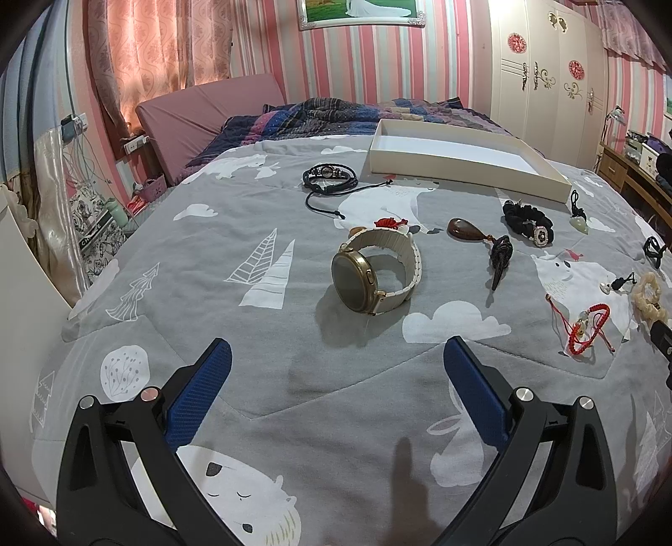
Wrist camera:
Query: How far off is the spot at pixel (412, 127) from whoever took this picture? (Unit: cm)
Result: 47.7 centimeters
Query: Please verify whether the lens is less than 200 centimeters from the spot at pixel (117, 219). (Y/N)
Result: Y
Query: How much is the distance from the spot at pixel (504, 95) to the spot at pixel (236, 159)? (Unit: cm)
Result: 250.3 centimeters
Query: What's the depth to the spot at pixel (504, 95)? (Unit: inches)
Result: 63.0 inches
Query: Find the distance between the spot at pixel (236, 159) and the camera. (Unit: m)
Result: 0.457 meters
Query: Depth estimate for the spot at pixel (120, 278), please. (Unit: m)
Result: 0.225 meters
